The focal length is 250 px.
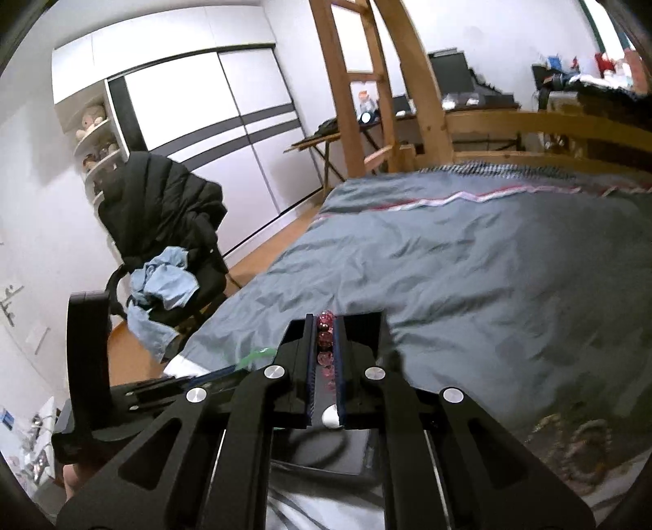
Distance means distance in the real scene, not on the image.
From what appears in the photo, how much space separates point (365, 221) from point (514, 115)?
61.4 centimetres

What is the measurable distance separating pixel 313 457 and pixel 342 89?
2.373 feet

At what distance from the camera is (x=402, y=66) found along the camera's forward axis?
61.8cm

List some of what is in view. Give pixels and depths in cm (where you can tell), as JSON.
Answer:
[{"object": "bead bracelets", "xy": [579, 449]}, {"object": "black box", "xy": [326, 453], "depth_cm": 20.1}, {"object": "green bangle", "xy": [255, 355]}]

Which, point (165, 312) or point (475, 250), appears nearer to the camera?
point (475, 250)

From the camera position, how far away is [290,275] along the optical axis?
0.48 meters

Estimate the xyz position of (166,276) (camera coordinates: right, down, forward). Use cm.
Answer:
(-68.0, 5.3, 91.7)

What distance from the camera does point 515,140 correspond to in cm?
125.0

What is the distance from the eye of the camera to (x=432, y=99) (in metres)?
0.64

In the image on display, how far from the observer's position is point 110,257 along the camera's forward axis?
5.266 feet

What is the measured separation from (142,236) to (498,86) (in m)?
2.47

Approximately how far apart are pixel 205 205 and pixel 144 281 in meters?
0.49

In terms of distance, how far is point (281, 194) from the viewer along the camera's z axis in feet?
7.83

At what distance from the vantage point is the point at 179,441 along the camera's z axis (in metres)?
0.04

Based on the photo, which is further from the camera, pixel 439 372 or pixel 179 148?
pixel 179 148

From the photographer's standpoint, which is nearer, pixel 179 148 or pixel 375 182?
pixel 375 182

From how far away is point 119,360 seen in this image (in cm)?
137.1

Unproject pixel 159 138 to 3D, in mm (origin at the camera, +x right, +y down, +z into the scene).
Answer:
(-1250, -947, 1413)
